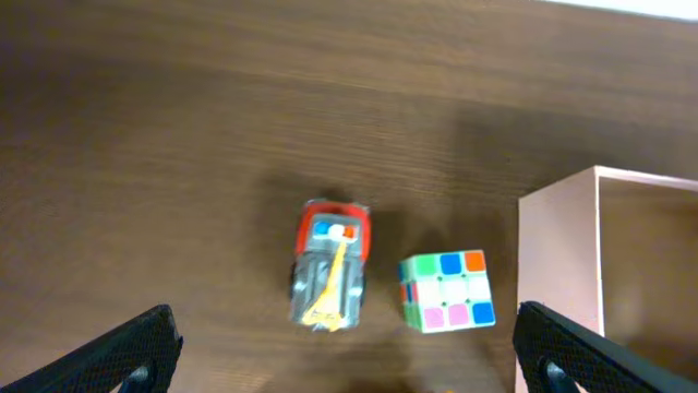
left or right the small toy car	left
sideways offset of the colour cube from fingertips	right 7.2 centimetres
